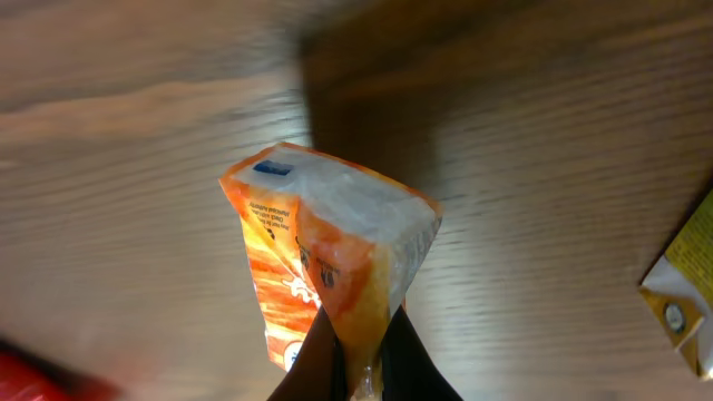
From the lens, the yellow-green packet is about 126 millimetres away.
